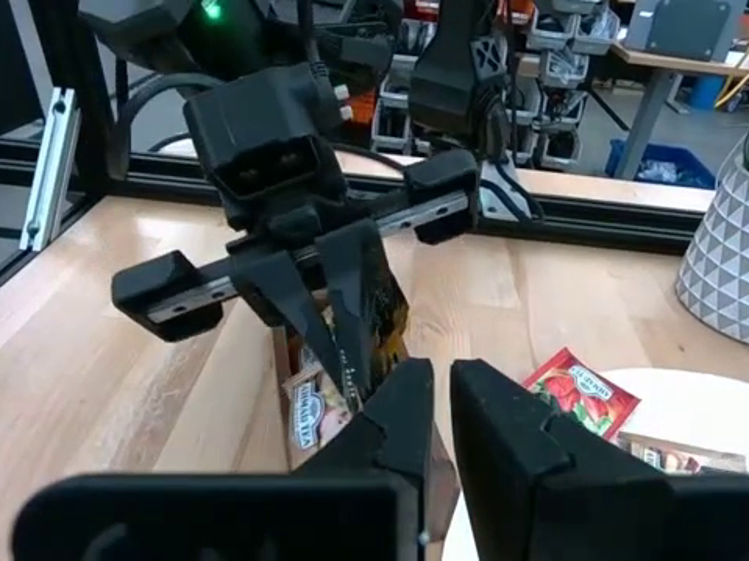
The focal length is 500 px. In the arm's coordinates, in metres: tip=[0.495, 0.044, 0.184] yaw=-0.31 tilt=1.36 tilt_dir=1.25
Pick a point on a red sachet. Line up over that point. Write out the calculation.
Red sachet: at (567, 384)
Spot straight below the gripper: below the picture
Error right in the picture ≈ 0.121 m
Error up in the picture ≈ 0.171 m
Picture right, in the arm's axes = (cos(yaw), sin(yaw)) = (cos(-0.31), sin(-0.31)) = (0.952, -0.305)
Picture up, in the arm's axes = (-sin(yaw), cos(yaw)) = (0.305, 0.952)
Move = error right × picture right + error up × picture up = 0.121 × (0.952, -0.305) + 0.171 × (0.305, 0.952) = (0.167, 0.126) m
Goal = tip + move = (0.495, 0.044) + (0.167, 0.126) = (0.662, 0.170) m
Distance to move = √(0.167² + 0.126²) = 0.209 m
Already lined up (within 0.02 m)? 0.209 ≥ 0.02, so no
